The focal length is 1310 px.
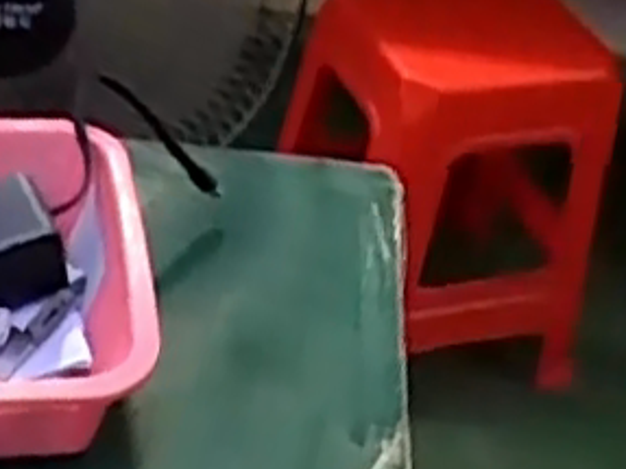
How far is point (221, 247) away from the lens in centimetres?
79.2

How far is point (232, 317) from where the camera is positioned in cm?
75.6

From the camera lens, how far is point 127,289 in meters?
0.645

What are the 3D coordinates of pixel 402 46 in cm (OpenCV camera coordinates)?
(9.5, -20.2, 144.9)

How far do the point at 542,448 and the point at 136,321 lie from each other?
3.805 ft

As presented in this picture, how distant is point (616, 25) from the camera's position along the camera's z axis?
2.468m

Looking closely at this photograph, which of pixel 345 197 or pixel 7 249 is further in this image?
pixel 345 197

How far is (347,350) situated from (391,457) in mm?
100

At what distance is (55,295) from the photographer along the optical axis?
695 millimetres

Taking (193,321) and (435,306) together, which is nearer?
(193,321)

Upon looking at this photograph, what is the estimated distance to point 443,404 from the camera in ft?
5.389

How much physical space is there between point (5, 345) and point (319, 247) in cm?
22.2

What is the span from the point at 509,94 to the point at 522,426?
463 millimetres

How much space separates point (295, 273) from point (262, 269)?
0.80 inches

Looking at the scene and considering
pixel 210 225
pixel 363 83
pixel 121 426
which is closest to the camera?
pixel 121 426

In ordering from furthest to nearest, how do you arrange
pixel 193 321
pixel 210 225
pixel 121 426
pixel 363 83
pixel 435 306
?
pixel 435 306
pixel 363 83
pixel 210 225
pixel 193 321
pixel 121 426

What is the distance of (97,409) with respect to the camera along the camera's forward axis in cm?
60.7

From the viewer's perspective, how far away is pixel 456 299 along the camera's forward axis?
1.629m

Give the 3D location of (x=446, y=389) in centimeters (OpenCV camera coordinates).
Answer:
(16.3, 19.1, 163.6)

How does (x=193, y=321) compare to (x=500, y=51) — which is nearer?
(x=193, y=321)

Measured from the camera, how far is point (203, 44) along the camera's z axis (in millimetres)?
1148

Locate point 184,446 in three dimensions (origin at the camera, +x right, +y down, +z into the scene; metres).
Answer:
(-0.066, 0.109, 0.668)

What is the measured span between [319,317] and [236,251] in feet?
0.215
